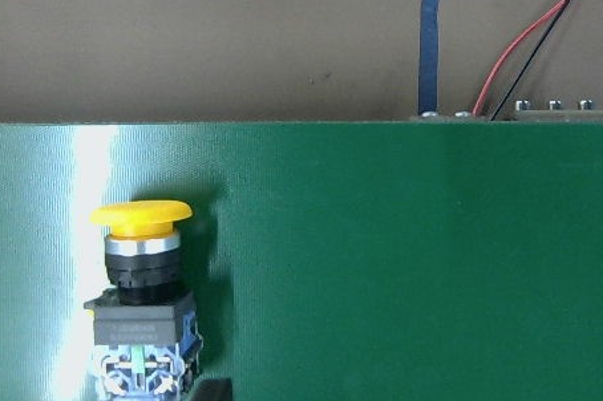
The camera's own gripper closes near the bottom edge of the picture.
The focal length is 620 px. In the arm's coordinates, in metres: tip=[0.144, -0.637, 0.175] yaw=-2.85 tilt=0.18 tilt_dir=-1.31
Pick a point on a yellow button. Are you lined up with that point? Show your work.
Yellow button: at (146, 218)
Going straight down, the gripper lands at: (399, 318)
Gap right in the image: about -0.103 m
Gap up in the image: about 0.047 m
Image right, in the arm's axes = (cos(yaw), sin(yaw)) = (cos(-2.85), sin(-2.85)) = (-0.958, -0.287)
Image up, in the arm's axes = (-sin(yaw), cos(yaw)) = (0.287, -0.958)
Move = gap right * image right + gap up * image up = -0.103 * (-0.958, -0.287) + 0.047 * (0.287, -0.958) = (0.112, -0.015) m
Target = tip + move = (0.144, -0.637) + (0.112, -0.015) = (0.256, -0.652) m
Distance to move = sqrt(0.112^2 + (-0.015)^2) = 0.113 m
Lined up (within 0.02 m)? 0.113 >= 0.02, so no
